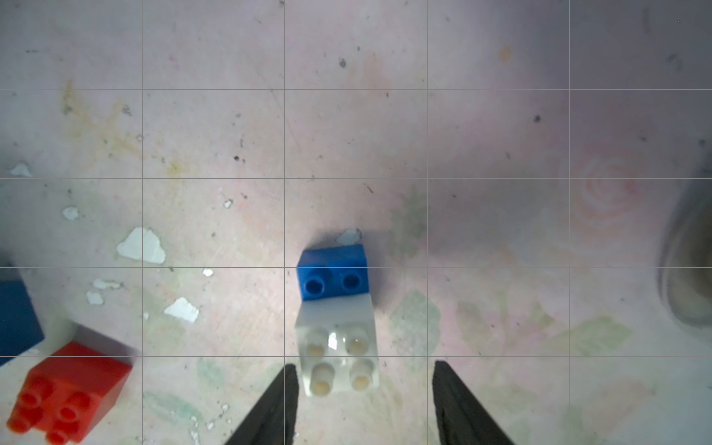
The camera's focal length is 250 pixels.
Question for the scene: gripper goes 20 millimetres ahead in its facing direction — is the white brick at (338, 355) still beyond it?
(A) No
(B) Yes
A
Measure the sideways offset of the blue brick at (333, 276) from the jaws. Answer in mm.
12 millimetres to the left
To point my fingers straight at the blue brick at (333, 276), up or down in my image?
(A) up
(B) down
A
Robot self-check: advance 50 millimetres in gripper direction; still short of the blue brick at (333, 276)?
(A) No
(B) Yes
A
